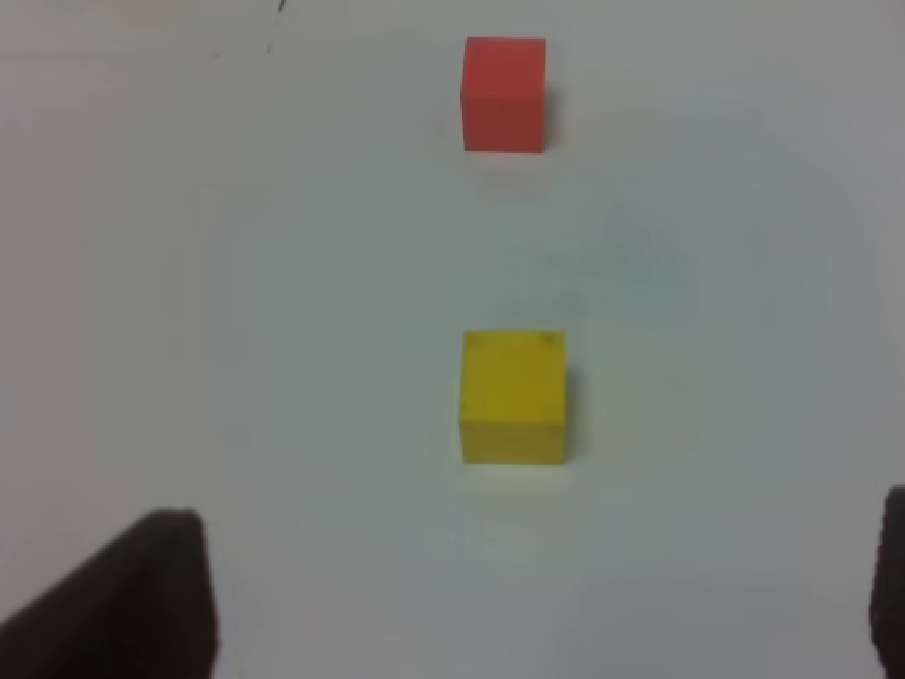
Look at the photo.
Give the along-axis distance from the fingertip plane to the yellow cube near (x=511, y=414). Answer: 20.7 cm
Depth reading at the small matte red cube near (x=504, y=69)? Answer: 45.6 cm
